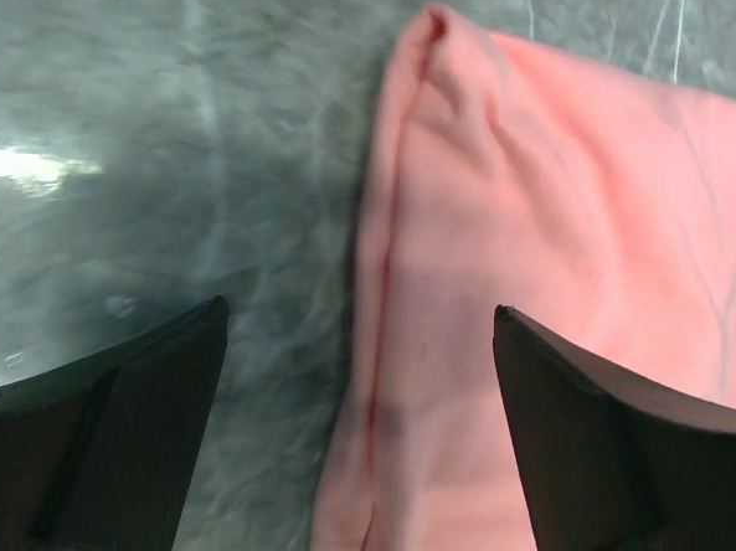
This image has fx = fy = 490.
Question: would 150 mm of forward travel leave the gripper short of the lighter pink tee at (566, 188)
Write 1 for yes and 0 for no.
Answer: 0

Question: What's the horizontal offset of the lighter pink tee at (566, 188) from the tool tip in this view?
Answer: For the lighter pink tee at (566, 188): 7.9 cm to the right.

